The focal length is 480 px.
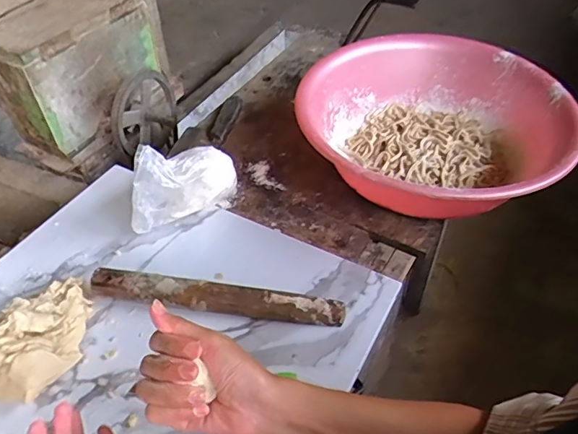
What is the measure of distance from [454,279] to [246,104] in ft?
3.910

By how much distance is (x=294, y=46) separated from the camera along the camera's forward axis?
1.083m

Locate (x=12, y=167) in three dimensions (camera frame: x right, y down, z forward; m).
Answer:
(-0.634, -0.113, 1.149)

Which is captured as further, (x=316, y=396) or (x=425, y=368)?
(x=425, y=368)

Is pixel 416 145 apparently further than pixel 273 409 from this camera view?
Yes

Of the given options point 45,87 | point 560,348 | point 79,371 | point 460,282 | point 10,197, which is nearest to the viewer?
point 79,371

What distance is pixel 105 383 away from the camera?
21.34 inches

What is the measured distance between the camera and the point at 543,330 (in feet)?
4.916

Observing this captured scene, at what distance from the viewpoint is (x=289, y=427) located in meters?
0.342

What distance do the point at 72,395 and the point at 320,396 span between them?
1.049 ft

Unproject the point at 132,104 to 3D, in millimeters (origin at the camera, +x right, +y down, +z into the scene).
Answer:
(-356, -257, 1130)

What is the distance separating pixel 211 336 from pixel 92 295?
0.320 meters

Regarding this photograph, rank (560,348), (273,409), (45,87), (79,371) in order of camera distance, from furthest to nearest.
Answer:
1. (560,348)
2. (45,87)
3. (79,371)
4. (273,409)

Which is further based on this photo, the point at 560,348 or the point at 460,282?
the point at 460,282

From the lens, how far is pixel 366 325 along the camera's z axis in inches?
22.62

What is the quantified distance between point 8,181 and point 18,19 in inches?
13.59

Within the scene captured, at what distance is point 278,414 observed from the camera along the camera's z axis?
33.9cm

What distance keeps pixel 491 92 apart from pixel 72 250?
2.395 ft

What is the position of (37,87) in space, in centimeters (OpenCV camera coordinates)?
(-48.6, -25.0, 97.0)

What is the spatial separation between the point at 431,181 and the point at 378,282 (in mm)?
213

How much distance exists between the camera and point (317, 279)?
62.0cm

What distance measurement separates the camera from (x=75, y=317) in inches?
22.13

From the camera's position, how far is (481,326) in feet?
4.939
